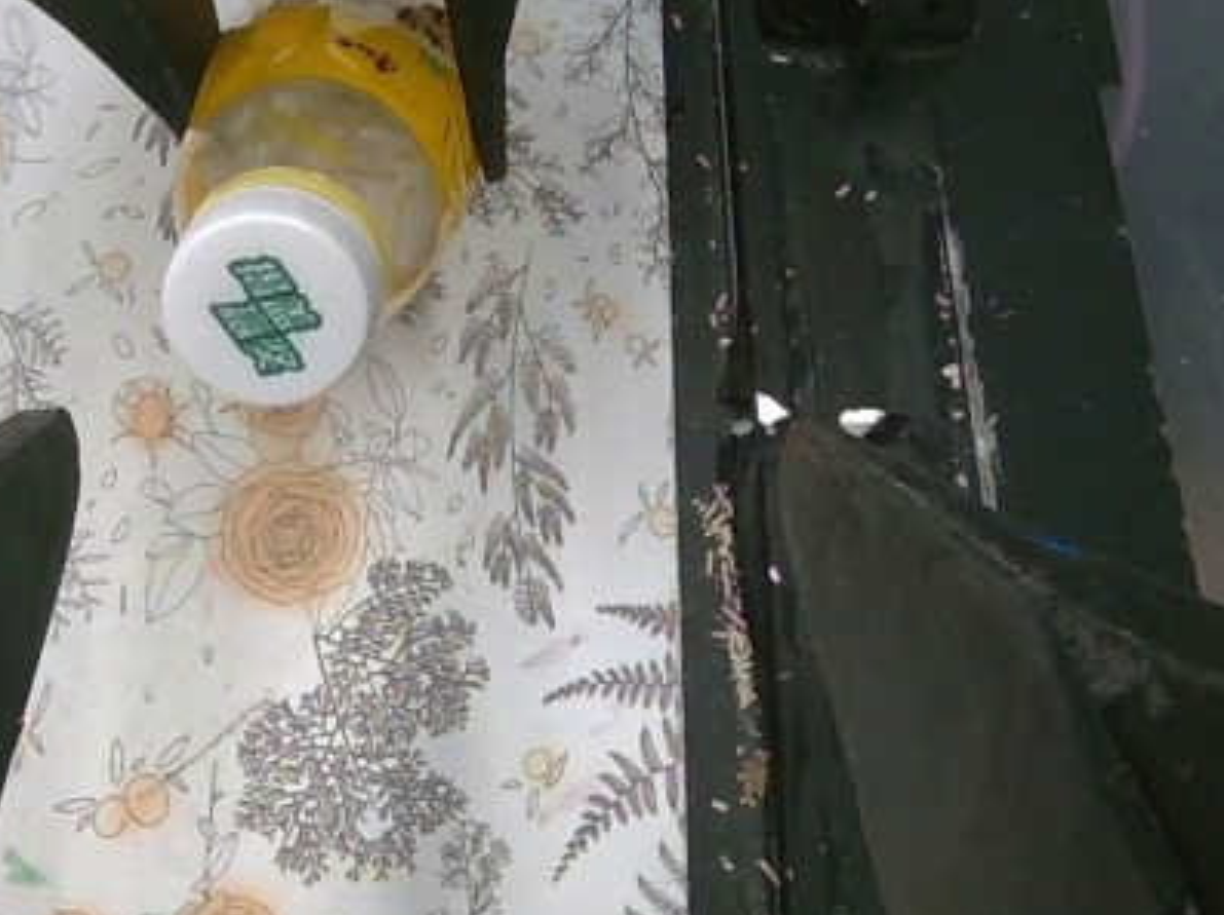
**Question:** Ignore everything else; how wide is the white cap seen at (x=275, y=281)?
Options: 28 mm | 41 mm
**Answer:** 28 mm

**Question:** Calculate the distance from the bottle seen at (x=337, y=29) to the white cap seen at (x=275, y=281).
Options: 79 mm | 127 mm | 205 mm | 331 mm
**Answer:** 79 mm

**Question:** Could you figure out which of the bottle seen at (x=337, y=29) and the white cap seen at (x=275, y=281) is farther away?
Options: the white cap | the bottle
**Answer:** the bottle

